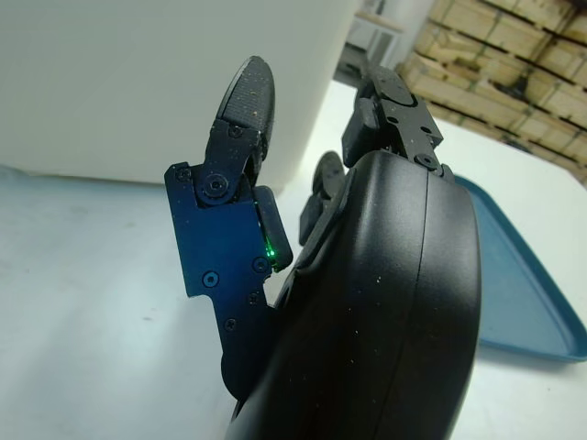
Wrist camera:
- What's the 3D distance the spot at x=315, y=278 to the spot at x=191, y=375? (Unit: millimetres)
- ~130mm
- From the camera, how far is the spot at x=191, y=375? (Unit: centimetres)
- 15.3cm, roughly.
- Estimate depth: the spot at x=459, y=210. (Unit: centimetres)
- Roughly 7.2cm.
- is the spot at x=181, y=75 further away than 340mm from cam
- no
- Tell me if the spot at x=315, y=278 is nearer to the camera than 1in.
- no
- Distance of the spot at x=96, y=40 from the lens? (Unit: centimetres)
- 15.1cm, roughly.
